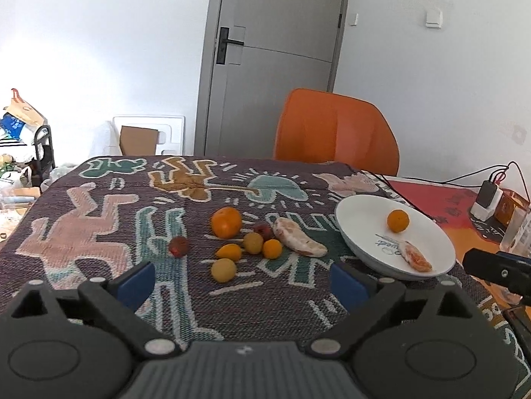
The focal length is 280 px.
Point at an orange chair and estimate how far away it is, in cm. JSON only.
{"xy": [336, 131], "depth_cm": 92.2}
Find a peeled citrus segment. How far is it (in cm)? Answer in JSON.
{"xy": [416, 260], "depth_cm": 34.0}
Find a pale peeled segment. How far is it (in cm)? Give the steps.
Location: (298, 242)
Edge pixels: (274, 221), (319, 257)
Span in the image = sqrt((319 - 274)**2 + (257 - 221)**2) = 58 px
Actual span ~ 7.9 cm
Depth = focal length * actual span / span in the image = 280 * 7.9 / 58 = 38.1 cm
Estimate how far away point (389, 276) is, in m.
0.320
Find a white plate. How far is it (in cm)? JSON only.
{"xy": [361, 216], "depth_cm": 43.1}
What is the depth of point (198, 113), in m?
1.704
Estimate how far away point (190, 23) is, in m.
1.432
